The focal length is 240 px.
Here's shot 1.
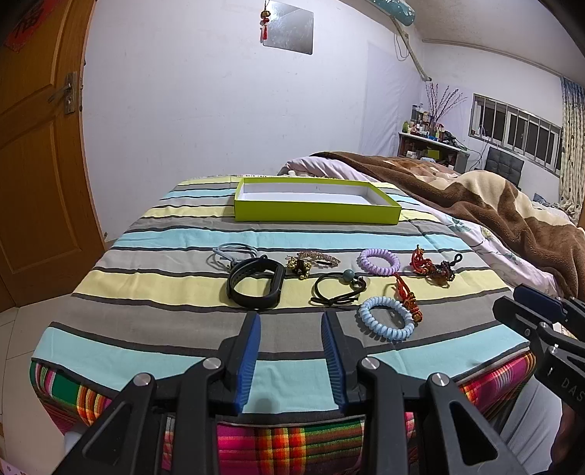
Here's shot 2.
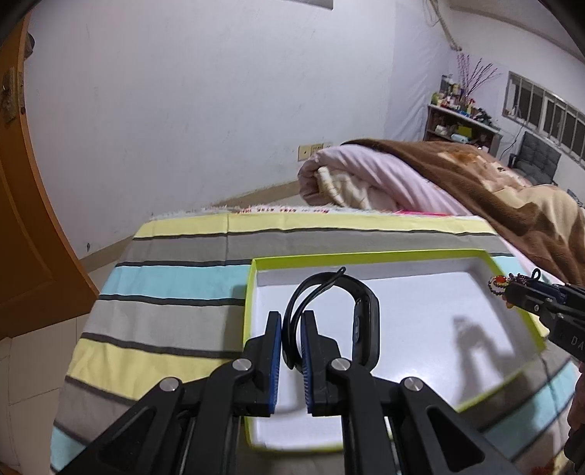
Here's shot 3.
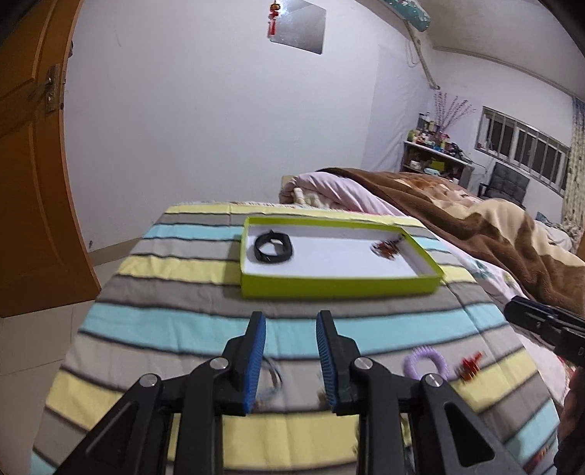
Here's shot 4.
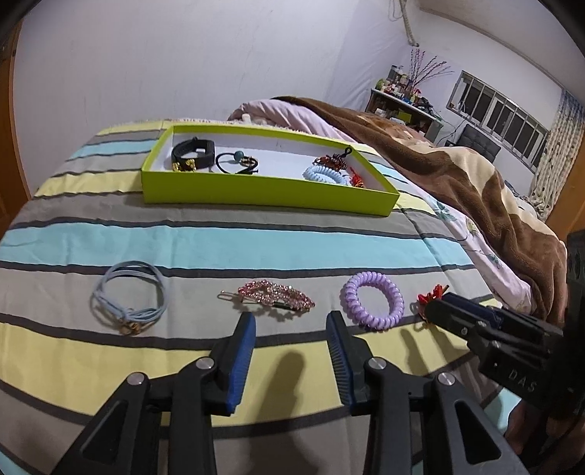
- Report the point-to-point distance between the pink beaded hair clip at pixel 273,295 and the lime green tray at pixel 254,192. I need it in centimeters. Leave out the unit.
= 10.2
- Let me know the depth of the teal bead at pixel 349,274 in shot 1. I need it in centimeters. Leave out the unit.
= 24.7
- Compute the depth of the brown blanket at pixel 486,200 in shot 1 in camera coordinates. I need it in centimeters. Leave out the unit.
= 67.2
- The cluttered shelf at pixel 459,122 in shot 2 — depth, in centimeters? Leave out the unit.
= 167.5
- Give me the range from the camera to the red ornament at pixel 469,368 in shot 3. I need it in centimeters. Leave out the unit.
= 17.4
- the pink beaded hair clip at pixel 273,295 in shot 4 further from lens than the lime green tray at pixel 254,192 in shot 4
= no
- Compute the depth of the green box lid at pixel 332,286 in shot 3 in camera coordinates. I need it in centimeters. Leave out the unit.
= 26.2
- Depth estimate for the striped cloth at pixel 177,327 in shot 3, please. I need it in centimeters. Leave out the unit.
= 20.6
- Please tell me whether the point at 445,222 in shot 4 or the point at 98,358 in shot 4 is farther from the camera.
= point at 445,222 in shot 4
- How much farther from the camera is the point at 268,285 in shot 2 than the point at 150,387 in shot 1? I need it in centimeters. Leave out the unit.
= 16.0
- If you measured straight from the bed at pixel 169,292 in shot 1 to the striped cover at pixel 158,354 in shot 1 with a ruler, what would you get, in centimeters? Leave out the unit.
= 7.7
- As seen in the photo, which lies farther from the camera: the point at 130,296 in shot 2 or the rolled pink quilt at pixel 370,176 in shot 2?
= rolled pink quilt at pixel 370,176 in shot 2
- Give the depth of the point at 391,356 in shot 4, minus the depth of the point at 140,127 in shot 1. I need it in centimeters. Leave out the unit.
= -84.3
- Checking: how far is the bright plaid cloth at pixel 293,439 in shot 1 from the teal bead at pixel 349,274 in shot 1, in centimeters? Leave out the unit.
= 17.4
